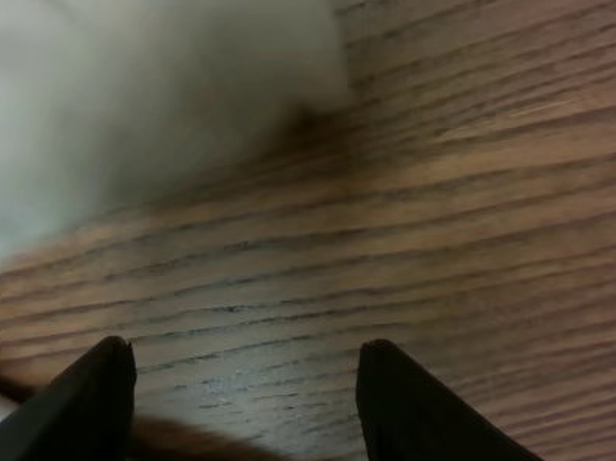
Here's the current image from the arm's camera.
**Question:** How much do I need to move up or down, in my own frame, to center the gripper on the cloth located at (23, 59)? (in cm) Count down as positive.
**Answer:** -4.7

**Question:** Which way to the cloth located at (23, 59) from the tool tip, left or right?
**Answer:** left

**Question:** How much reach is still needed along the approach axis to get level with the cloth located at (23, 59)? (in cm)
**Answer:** 5.3

